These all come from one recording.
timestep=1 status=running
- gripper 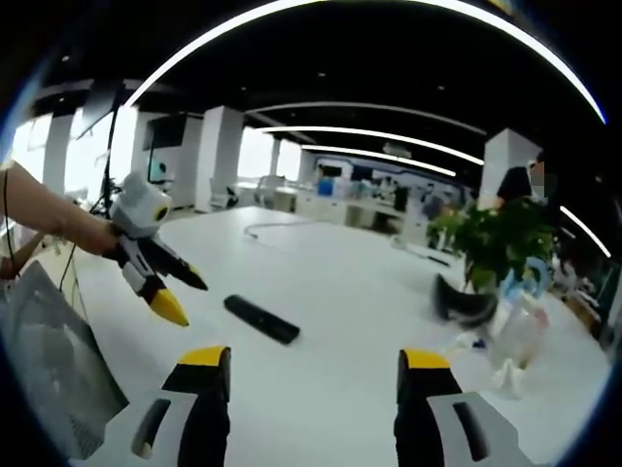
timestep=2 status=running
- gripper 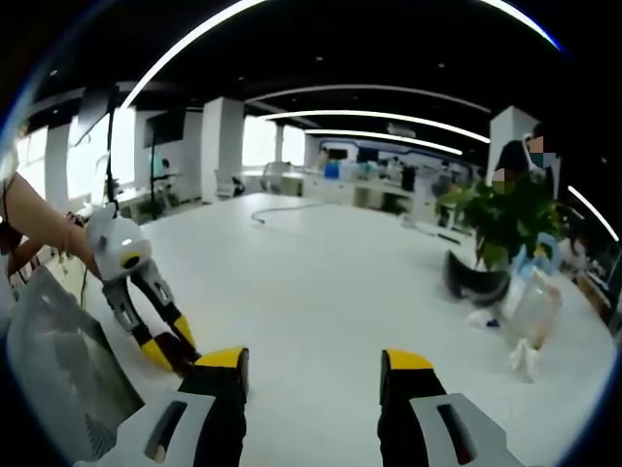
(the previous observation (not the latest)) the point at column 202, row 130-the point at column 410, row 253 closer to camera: point at column 410, row 253
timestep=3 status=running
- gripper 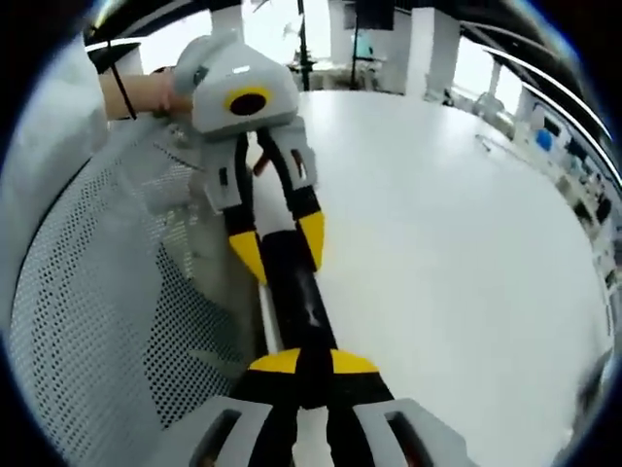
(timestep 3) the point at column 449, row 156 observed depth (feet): 1
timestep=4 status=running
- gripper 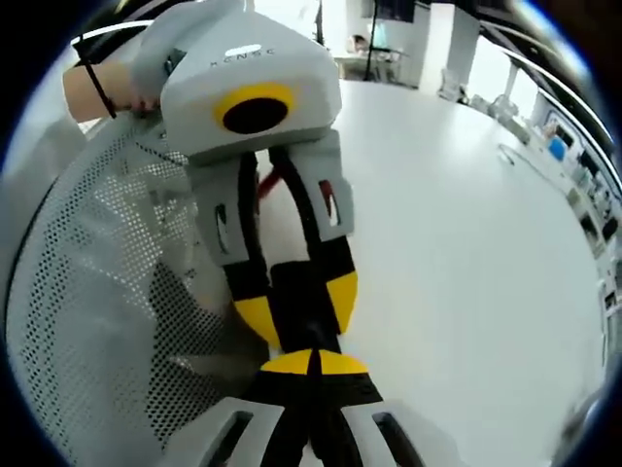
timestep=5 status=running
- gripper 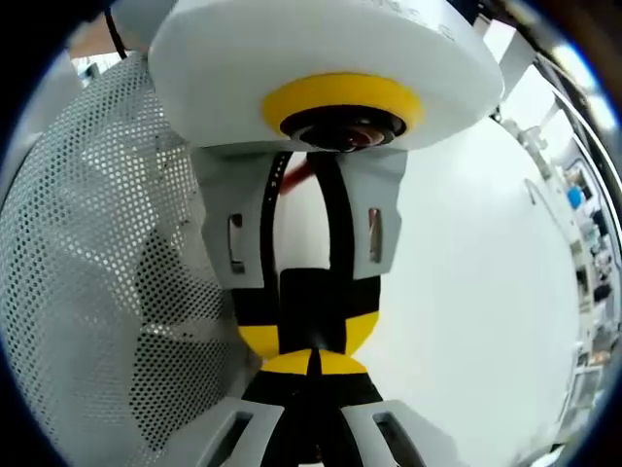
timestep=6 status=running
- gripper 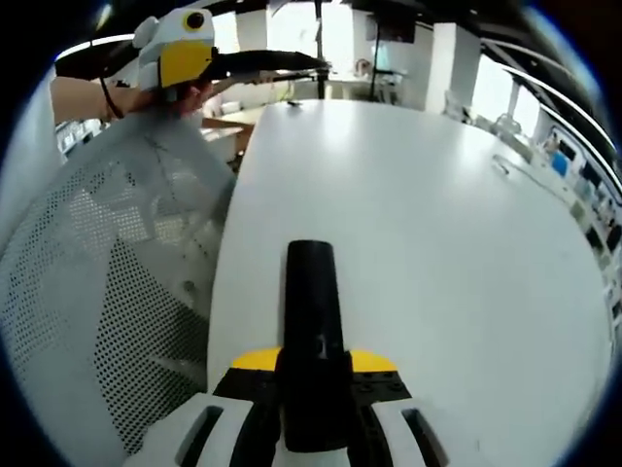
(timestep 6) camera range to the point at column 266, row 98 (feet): 9
